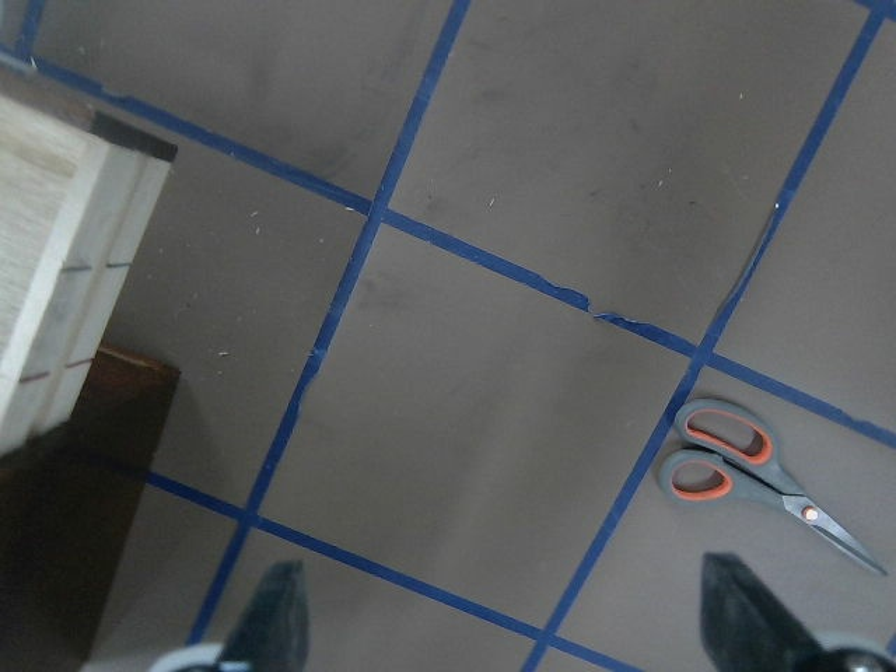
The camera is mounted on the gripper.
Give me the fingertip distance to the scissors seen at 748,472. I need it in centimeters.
The straight-line distance between the gripper tips and the scissors seen at 748,472 is 35.5 cm.
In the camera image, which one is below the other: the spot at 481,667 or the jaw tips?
In the camera image, the spot at 481,667 is below the jaw tips.
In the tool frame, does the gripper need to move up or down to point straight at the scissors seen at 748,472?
In the gripper frame, the vertical direction toward the scissors seen at 748,472 is down.
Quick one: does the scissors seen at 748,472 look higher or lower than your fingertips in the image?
In the image, the scissors seen at 748,472 appears higher than the fingertips.
